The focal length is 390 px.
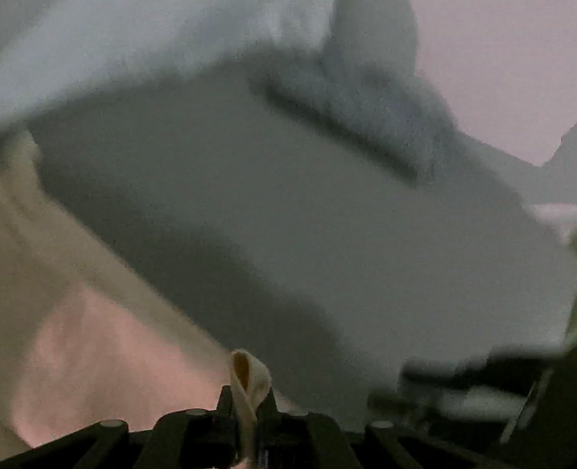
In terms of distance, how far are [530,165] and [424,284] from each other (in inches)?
15.70

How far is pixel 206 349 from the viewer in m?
0.260

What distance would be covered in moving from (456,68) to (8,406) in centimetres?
74.2

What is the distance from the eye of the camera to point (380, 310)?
1.124 feet

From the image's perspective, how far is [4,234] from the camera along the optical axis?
27.5 centimetres

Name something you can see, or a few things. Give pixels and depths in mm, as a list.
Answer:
- grey striped folded cloth [358,120]: 529 mm
- pale blue carrot-print sheet [125,32]: 426 mm

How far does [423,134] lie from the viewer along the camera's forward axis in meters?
0.585

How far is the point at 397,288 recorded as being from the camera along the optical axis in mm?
371

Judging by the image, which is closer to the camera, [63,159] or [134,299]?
[134,299]

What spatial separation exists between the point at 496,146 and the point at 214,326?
58.8 cm

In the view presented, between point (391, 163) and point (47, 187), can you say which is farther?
point (391, 163)

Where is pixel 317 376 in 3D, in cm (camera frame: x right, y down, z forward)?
(2.3, 10.5, 27.5)

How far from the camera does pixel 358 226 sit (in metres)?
0.425

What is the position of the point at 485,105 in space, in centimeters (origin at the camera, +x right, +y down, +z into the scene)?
(34.2, -23.6, 58.9)

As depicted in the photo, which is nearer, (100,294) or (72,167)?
(100,294)

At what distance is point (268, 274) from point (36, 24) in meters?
0.380

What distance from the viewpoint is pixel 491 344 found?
1.160ft

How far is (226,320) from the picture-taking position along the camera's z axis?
0.948 ft
